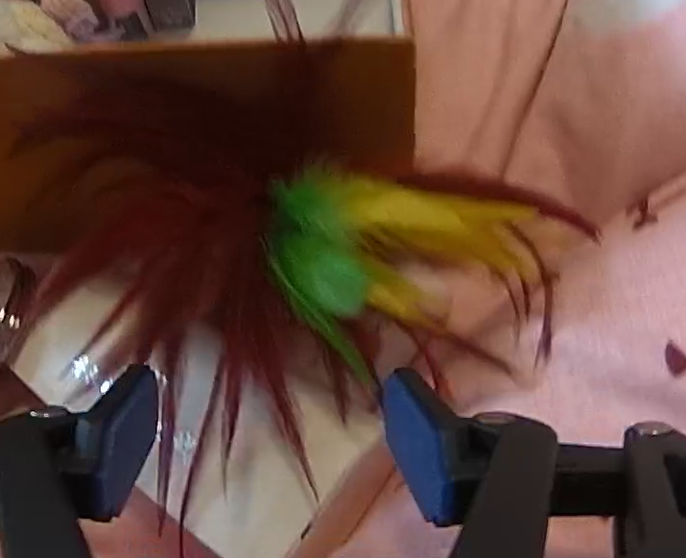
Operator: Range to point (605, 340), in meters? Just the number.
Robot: 0.18
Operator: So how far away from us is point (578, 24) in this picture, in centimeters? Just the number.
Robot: 30
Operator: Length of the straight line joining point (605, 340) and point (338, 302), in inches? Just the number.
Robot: 3
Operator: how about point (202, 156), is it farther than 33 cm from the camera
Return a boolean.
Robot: false
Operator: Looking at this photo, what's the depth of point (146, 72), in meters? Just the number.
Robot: 0.21
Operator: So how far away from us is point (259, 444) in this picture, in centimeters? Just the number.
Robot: 20
